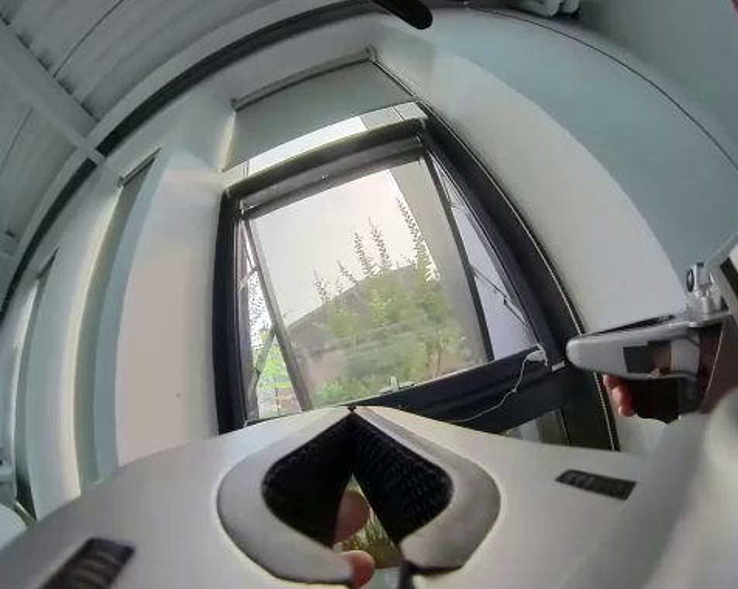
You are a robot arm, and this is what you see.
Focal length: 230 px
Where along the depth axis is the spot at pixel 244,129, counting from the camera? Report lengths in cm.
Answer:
79.2
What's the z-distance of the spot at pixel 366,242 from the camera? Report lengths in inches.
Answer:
30.6
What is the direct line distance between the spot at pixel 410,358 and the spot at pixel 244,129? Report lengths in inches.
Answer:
44.6
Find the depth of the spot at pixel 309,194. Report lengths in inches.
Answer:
30.0
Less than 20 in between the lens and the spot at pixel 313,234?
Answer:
nope
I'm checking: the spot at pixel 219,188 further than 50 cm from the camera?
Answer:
yep
